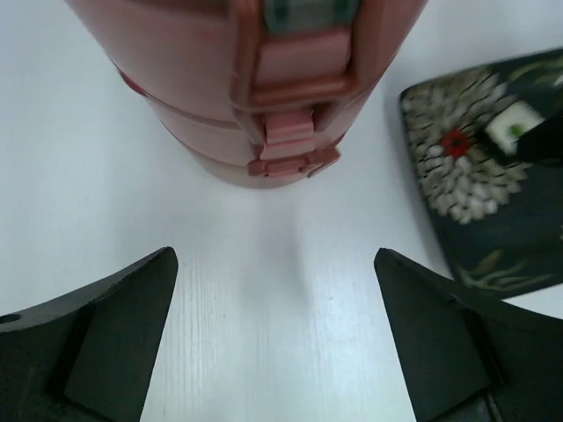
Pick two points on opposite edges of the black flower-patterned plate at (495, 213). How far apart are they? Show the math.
Physical size: about 19.5 cm
Edges: (478, 67), (526, 291)
Apparent size = sqrt((526 - 478)^2 + (291 - 67)^2) = 229 px
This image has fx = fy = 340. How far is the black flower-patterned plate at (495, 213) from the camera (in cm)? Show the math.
Depth = focal length * physical size / apparent size = 340 * 19.5 / 229 = 29.0 cm
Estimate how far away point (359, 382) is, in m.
0.284
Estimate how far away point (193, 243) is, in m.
0.293
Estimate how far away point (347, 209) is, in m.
0.301
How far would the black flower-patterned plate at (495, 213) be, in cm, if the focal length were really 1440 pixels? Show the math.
Depth = focal length * physical size / apparent size = 1440 * 19.5 / 229 = 122.6 cm
